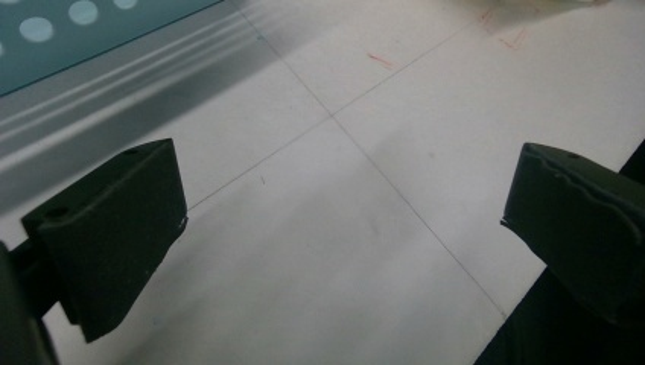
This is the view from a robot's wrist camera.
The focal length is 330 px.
Question: Would you say the spot at <592, 139> lies more than 10 centimeters from where the camera is? Yes or no?
Answer: Yes

Question: Looking at this photo, what's the depth of the spot at <266, 102>?
Answer: It's about 14.2 centimeters away.

Question: Given the spot at <440, 52> and the spot at <259, 102>, return the one closer to the camera.
Answer: That's the spot at <259, 102>.

Question: The spot at <64, 146> is how far from the camera?
Answer: It's 11.9 centimeters away.

Question: How far into the scene is the spot at <473, 49>, counting from the camera?
Answer: Somewhere near 17.9 centimeters.

Question: Checking: how far is the spot at <221, 78> from my camera right now?
Answer: Roughly 14.1 centimeters.

Question: Next, the distance between the spot at <440, 52> and the spot at <473, 49>.
Answer: approx 2.2 centimeters

